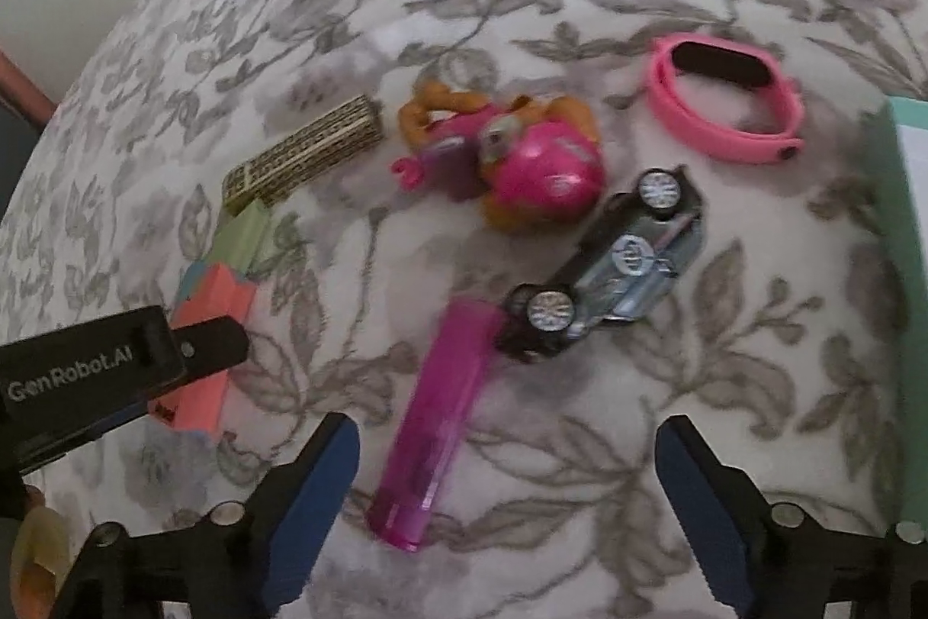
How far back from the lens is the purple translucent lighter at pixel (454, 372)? ~13.7 cm
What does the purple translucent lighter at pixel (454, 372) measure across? ~1.8 cm
